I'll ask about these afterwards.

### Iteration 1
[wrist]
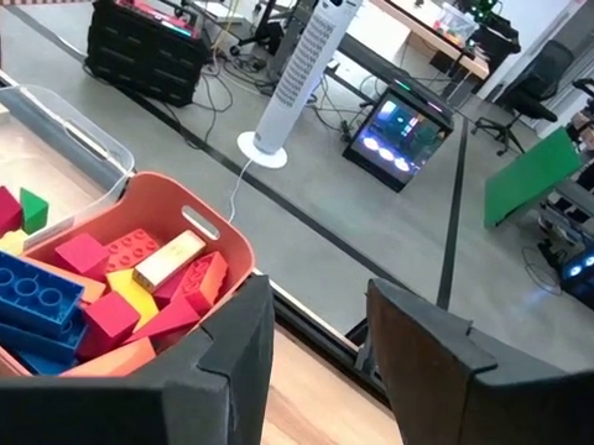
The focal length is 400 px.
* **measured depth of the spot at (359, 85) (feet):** 10
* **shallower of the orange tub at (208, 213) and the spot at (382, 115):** orange tub at (208, 213)

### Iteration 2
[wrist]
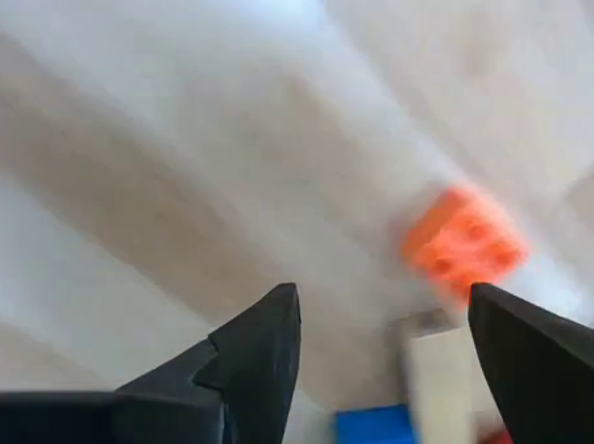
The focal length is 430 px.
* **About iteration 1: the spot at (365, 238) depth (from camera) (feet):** 8
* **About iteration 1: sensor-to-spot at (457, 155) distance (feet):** 14
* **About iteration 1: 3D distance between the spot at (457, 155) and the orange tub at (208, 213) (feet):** 14
